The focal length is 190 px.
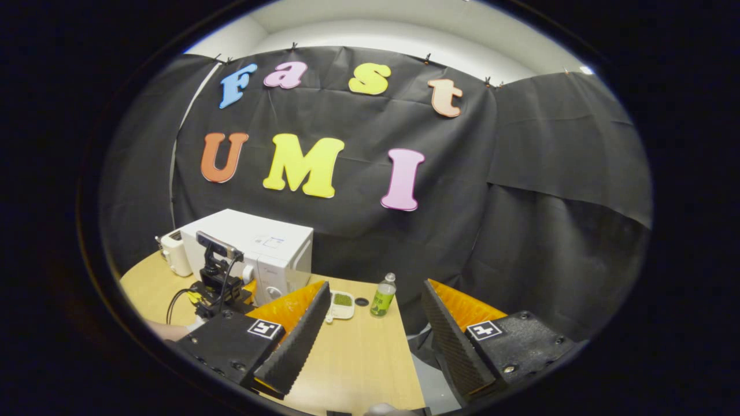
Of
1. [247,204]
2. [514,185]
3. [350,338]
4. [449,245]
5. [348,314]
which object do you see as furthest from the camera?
[449,245]

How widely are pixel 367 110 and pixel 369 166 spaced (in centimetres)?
31.6

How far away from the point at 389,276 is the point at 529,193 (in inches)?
26.29

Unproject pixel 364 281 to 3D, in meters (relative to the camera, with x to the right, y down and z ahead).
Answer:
(-0.044, 0.427, 0.933)

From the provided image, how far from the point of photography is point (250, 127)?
64.1 centimetres

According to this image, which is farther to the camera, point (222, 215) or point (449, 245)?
point (449, 245)

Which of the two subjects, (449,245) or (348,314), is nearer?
(348,314)

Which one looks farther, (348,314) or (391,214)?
(391,214)

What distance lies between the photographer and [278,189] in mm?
783

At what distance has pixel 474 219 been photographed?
848mm

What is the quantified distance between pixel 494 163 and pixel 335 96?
877mm

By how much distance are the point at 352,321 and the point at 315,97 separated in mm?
1097

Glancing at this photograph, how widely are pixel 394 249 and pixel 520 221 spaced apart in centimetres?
61.9

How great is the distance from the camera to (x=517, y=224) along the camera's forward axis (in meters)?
0.60

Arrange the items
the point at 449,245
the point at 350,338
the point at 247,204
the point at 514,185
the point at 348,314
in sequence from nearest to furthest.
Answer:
the point at 350,338
the point at 348,314
the point at 514,185
the point at 247,204
the point at 449,245

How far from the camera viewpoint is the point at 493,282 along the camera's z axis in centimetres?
66.0

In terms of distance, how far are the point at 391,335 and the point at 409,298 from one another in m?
0.54

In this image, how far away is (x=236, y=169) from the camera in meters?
0.69

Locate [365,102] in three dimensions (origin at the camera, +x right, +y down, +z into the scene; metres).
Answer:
(-0.036, -0.591, 0.732)

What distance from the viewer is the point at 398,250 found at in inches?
35.48

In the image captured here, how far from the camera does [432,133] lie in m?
0.77

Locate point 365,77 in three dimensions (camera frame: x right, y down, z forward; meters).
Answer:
(-0.038, -0.769, 0.690)

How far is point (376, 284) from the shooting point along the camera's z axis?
2.592ft
